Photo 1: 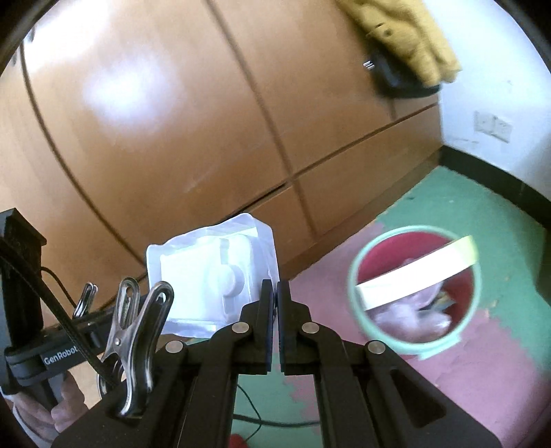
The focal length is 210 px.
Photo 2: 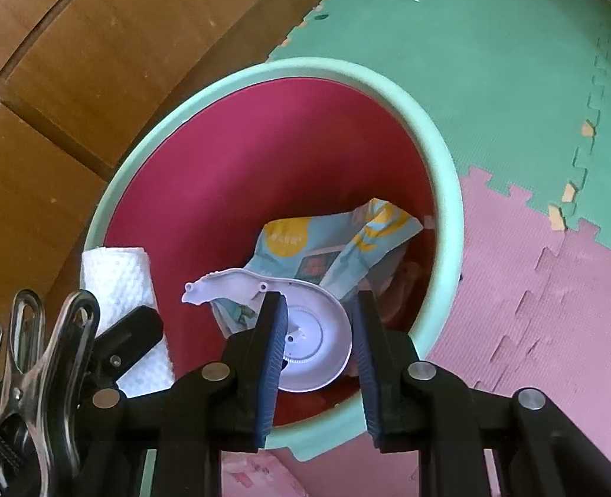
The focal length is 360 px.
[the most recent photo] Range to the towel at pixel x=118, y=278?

153mm from the camera.

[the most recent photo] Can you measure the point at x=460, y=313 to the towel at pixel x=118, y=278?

Estimated: 350mm.

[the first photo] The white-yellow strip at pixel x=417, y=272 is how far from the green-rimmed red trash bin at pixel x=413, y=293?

Best guess: 39mm.

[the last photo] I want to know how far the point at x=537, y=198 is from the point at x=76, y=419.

approx 476mm

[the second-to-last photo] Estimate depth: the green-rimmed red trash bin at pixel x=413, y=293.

305mm.

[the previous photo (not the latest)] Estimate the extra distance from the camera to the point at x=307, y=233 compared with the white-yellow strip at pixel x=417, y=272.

That's about 287mm.

